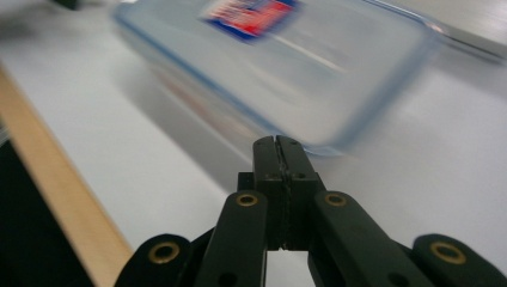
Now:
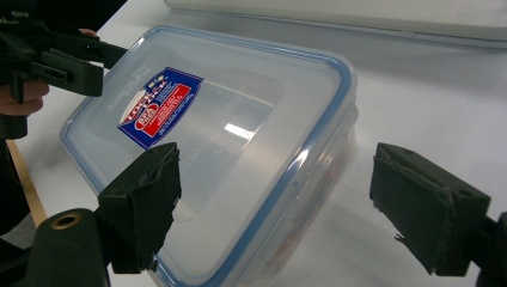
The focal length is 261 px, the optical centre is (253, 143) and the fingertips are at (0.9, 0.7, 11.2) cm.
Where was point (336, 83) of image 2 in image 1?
[422, 33]
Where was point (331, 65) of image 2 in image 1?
[417, 21]
